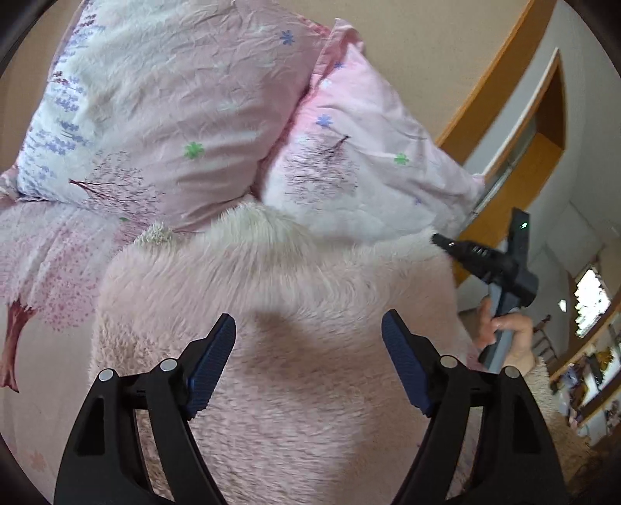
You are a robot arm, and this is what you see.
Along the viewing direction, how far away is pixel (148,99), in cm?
18.3 cm

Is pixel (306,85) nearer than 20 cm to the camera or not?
no

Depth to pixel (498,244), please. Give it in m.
1.342 m

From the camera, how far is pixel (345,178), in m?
0.361 m

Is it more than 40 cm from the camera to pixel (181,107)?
no

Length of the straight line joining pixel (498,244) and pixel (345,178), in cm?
164.0 cm

